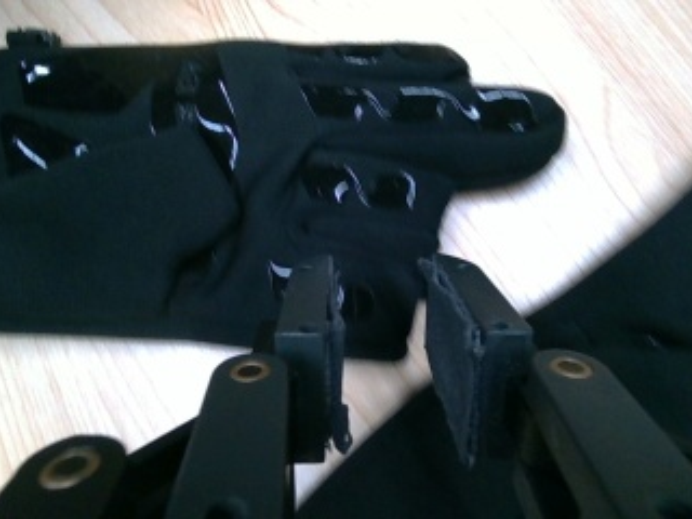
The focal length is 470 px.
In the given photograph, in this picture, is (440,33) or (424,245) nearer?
(424,245)

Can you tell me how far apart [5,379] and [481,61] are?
0.589ft

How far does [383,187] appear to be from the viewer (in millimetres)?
129

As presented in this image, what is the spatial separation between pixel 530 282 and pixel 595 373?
2.93 inches

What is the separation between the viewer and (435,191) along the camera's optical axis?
0.139 m

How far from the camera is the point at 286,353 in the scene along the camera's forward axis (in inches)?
2.84

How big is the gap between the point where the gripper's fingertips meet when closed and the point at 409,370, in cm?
3.6

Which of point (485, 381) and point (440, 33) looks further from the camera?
point (440, 33)

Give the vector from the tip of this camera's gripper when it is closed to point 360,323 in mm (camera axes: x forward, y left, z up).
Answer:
(4, 4, -9)

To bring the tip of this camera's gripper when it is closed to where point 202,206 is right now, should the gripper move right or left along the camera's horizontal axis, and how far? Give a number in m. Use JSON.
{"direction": "left", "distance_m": 0.045}

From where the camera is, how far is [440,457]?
0.121 m

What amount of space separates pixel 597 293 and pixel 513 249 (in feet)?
0.083

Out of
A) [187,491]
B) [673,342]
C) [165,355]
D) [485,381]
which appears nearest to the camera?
[187,491]

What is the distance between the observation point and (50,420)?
0.140 m

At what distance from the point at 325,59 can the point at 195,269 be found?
75 mm

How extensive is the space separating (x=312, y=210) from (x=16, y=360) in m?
0.105

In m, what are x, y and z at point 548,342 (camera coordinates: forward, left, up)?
(0.127, -0.054, -0.022)

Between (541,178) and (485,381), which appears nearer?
(485,381)

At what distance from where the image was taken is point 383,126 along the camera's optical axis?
0.138 metres

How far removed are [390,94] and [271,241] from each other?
0.188 feet

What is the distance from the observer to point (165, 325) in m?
0.138

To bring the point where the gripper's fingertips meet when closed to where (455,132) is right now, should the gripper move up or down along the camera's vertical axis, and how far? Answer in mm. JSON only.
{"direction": "up", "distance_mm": 43}

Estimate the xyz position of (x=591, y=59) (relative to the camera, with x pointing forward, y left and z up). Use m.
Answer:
(0.148, -0.077, 0.063)

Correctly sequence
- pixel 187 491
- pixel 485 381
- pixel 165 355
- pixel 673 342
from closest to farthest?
pixel 187 491, pixel 485 381, pixel 673 342, pixel 165 355

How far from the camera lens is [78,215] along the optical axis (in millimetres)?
124

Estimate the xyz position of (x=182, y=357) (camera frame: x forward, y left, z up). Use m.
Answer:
(0.141, 0.049, -0.030)

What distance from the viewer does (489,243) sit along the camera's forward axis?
14.1 cm
